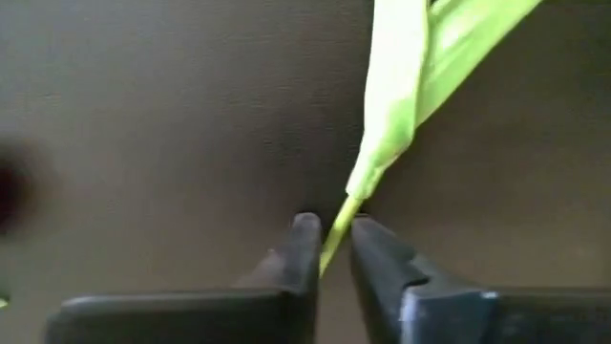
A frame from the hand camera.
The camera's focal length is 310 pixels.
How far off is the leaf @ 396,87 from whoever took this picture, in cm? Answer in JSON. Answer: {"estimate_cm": 7.5}
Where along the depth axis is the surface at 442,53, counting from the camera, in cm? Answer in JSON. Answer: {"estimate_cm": 7.4}
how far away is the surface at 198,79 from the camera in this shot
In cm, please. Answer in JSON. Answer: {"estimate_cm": 8.3}
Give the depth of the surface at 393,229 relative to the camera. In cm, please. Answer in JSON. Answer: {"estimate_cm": 10.1}
